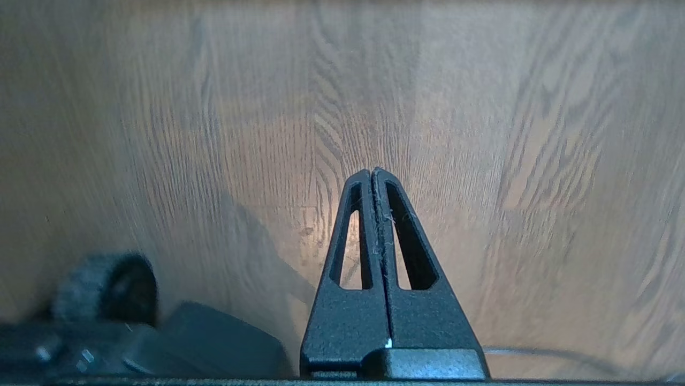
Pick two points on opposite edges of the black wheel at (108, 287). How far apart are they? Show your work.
True size ≈ 12.3 cm
Opposite edges: (61, 285), (156, 289)
Size in pixels = sqrt((156 - 61)^2 + (289 - 285)^2) = 95 px
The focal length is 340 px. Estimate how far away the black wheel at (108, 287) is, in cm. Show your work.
Depth = focal length * true size / size in pixels = 340 * 12.3 / 95 = 44.0 cm
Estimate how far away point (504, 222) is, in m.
0.485
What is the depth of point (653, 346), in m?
0.584
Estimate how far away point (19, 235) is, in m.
0.518
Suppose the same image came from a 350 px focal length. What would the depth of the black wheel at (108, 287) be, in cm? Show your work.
Depth = focal length * true size / size in pixels = 350 * 12.3 / 95 = 45.3 cm
